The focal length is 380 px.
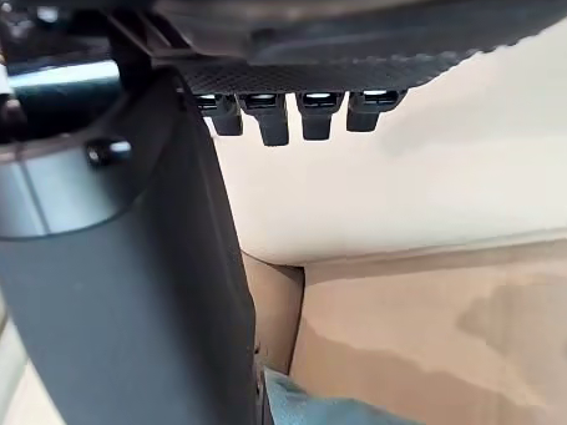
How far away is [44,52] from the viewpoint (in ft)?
0.16

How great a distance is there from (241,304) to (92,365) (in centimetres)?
3.1

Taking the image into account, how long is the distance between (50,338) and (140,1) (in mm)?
51

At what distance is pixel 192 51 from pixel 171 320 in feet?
0.14

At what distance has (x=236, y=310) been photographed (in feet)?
0.26

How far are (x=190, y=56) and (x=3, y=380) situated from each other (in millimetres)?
638

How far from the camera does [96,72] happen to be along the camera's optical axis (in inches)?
1.96

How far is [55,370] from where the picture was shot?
0.207ft

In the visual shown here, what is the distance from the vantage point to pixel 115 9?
4.8 cm

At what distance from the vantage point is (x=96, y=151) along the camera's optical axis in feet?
0.16

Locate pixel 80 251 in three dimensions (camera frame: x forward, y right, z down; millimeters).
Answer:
(52, -28, 5)

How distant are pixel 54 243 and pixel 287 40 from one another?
42 mm

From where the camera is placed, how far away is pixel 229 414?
0.08 m

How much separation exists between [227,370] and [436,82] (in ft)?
0.78

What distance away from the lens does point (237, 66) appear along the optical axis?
0.07 meters

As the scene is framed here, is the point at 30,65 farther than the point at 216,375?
No

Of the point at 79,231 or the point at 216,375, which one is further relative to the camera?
the point at 216,375

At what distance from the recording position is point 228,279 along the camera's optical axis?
0.08 m

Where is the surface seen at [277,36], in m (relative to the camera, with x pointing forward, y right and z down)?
(0.049, -0.001, -0.024)

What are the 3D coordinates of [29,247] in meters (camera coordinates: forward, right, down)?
(0.051, -0.035, 0.005)
